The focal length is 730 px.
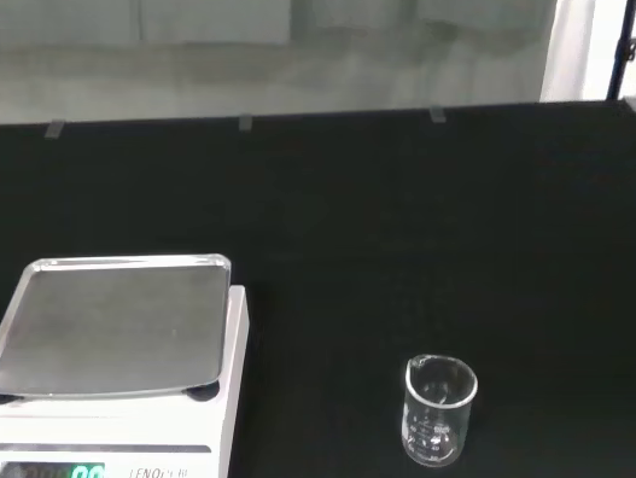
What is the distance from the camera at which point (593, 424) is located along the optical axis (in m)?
0.612

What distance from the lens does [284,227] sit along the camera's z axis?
82.8 centimetres

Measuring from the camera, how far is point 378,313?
2.357 ft

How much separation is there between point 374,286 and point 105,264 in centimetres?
26.4

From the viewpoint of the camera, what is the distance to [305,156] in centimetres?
94.5

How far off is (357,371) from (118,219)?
351 mm

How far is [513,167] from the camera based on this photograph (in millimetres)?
919

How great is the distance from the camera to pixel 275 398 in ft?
2.082

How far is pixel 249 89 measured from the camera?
1.053 meters

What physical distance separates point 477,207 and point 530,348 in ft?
0.729

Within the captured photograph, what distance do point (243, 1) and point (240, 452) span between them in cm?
62.7

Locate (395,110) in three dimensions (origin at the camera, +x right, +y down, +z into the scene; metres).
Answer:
(0.109, -0.181, 1.046)

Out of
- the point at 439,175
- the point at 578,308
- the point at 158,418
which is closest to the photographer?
the point at 158,418

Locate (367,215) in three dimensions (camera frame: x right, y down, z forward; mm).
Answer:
(57, -27, 844)

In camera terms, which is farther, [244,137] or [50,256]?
[244,137]

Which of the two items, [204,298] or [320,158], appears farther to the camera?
[320,158]

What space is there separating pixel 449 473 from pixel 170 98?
2.276ft

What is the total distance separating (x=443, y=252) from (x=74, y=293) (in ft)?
1.243

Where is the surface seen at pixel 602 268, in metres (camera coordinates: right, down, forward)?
(0.293, 0.031, 0.768)

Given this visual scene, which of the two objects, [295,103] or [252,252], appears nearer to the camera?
[252,252]

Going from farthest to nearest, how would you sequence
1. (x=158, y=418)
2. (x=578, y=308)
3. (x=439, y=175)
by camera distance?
(x=439, y=175), (x=578, y=308), (x=158, y=418)

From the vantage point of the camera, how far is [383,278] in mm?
758

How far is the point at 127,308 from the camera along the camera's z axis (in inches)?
24.60
